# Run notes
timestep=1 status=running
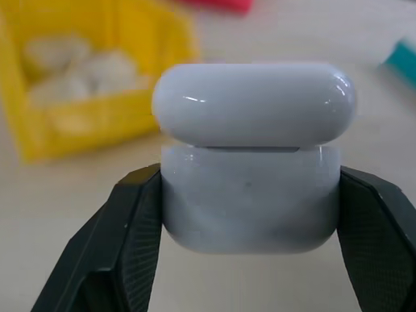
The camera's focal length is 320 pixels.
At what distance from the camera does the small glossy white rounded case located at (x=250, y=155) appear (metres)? The depth of the small glossy white rounded case located at (x=250, y=155) is 0.082 meters.
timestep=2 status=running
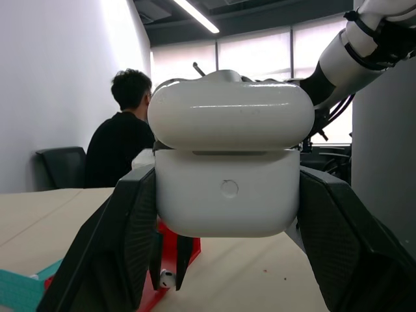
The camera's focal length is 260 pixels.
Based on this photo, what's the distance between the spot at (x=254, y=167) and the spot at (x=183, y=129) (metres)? A straight line from the spot at (x=254, y=167) to the spot at (x=183, y=129) would be 0.026 meters long.
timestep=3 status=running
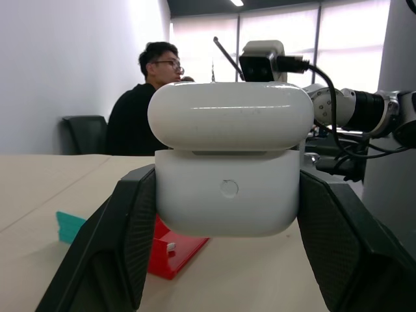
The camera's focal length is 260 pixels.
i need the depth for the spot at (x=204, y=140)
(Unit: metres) The range from the camera to the spot at (x=204, y=140) is 0.082 meters.
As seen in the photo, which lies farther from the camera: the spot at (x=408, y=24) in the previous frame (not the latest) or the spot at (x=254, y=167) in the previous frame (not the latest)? From the camera's viewpoint, the farther of the spot at (x=408, y=24) in the previous frame (not the latest) and the spot at (x=254, y=167) in the previous frame (not the latest) is the spot at (x=408, y=24) in the previous frame (not the latest).
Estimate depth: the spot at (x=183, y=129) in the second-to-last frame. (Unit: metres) Along the camera's viewing axis, the spot at (x=183, y=129) in the second-to-last frame is 0.078 meters out.
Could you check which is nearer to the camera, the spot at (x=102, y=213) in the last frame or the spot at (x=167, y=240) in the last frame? The nearer to the camera, of the spot at (x=102, y=213) in the last frame and the spot at (x=167, y=240) in the last frame, is the spot at (x=102, y=213) in the last frame.
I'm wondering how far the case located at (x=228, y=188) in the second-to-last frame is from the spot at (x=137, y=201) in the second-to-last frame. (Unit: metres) The real-world distance between the spot at (x=137, y=201) in the second-to-last frame and the case located at (x=228, y=188) in the second-to-last frame is approximately 0.030 meters.
